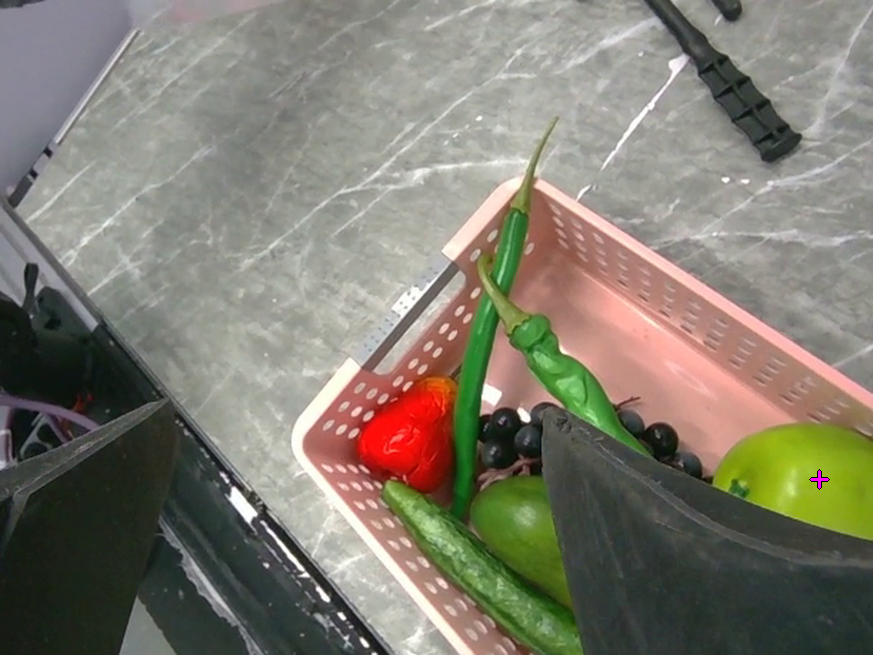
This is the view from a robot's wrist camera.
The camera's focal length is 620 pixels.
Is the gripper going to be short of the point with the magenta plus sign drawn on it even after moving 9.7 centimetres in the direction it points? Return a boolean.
False
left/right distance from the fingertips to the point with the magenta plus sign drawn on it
Right by 19.2 centimetres.
